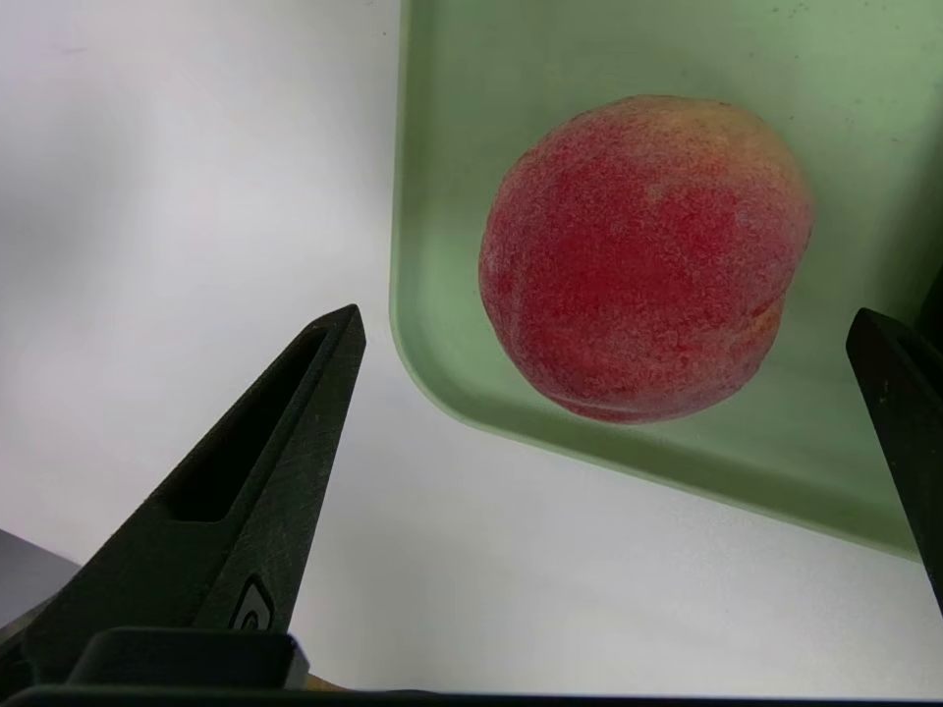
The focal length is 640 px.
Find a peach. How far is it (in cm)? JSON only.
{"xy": [649, 222], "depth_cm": 10.8}
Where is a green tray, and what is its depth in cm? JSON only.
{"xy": [885, 81], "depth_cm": 14.5}
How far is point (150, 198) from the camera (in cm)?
24.1
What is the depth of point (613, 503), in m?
0.210
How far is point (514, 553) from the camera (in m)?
0.233
